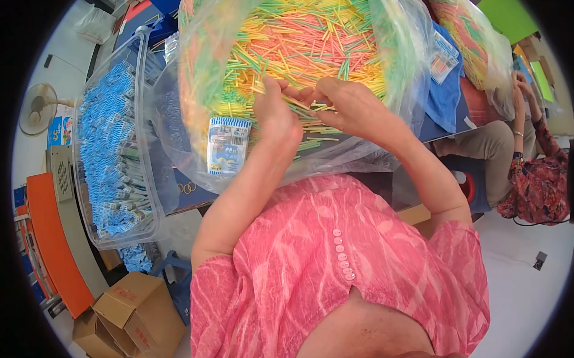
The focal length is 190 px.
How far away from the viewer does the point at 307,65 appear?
12.60 inches

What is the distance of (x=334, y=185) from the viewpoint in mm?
321

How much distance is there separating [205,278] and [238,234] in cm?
8.2

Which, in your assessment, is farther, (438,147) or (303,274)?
(438,147)

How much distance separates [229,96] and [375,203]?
12.91 inches

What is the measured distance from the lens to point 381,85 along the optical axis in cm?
31.8

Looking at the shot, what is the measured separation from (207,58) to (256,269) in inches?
13.50

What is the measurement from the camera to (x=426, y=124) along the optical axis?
0.369 m

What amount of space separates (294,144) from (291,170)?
0.074m

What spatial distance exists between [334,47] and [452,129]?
0.384 metres

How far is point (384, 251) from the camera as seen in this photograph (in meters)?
0.184

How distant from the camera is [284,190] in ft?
1.063

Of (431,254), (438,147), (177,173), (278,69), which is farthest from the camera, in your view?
(438,147)

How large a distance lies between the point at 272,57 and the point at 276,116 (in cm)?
17.4

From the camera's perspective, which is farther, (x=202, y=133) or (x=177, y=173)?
(x=177, y=173)

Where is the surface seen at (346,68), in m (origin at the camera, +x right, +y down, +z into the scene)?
(0.117, -0.228, 0.320)

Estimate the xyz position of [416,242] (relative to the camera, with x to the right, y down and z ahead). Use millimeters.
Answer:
(172, 86, 196)

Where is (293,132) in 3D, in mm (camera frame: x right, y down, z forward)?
(8, -65, 253)

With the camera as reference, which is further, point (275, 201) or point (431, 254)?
point (275, 201)

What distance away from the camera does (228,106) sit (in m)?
0.318

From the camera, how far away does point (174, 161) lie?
1.014 ft

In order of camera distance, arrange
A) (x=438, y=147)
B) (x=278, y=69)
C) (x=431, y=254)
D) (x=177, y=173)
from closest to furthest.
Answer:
(x=431, y=254) → (x=278, y=69) → (x=177, y=173) → (x=438, y=147)

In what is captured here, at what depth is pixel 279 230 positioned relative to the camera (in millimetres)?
250
